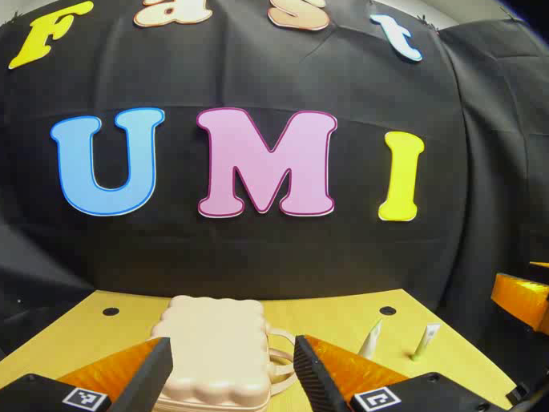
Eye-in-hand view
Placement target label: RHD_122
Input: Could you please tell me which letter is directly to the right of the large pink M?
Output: The yellow I.
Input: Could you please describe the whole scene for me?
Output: A yellow tabletop holds a cream, case-like object with a handle and two small pale tube-like items. Behind it hangs a dark cloth decorated with large colourful letters. Black and orange gripper fingers with square printed markers reach in from the bottom of the view.
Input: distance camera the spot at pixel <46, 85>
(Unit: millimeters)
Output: 448mm
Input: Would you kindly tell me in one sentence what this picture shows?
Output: It shows a robot gripper's view of a yellow table with a few pale items on it, in front of a black backdrop with colourful letters.
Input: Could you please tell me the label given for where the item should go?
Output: The label given for the placement is RHD_122.
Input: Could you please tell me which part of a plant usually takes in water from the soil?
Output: The roots.
